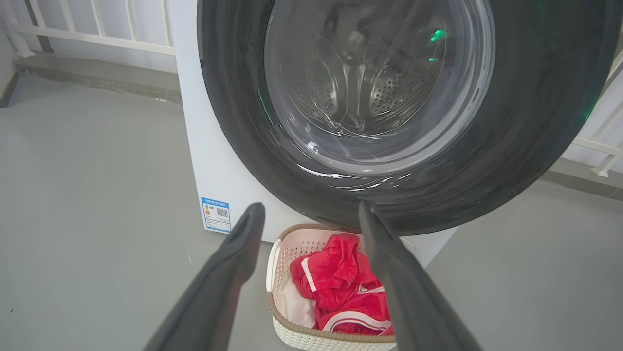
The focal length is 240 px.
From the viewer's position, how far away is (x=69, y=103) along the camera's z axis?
3.433 ft

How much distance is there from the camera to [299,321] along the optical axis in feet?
1.46

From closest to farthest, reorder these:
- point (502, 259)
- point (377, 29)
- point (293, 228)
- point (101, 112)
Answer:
1. point (377, 29)
2. point (293, 228)
3. point (502, 259)
4. point (101, 112)

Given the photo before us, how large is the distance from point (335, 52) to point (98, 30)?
1.33 m

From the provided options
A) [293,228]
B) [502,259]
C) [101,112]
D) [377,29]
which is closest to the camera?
[377,29]

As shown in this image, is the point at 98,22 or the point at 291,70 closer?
the point at 291,70

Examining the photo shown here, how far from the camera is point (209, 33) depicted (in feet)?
1.11

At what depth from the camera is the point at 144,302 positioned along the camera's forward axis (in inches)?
18.47

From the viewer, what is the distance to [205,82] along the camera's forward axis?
0.38 meters

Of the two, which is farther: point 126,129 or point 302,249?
point 126,129

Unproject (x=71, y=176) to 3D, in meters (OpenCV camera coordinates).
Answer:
(-0.726, 0.031, 0.706)

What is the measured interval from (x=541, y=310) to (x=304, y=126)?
2.502 feet

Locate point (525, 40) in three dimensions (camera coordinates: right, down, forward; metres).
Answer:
(0.262, -0.153, 0.276)

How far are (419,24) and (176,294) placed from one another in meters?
0.65

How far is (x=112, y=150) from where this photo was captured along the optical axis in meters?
0.83

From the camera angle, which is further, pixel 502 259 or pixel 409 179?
pixel 502 259

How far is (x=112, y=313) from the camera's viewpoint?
0.44 m

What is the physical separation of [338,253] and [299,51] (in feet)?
1.17

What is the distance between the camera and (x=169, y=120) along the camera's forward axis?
1.06m

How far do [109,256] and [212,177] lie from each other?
308mm

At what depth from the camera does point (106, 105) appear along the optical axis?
1076mm

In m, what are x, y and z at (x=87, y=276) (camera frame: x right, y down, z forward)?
(-0.472, 0.234, 0.487)

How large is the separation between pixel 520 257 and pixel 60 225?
4.250 ft
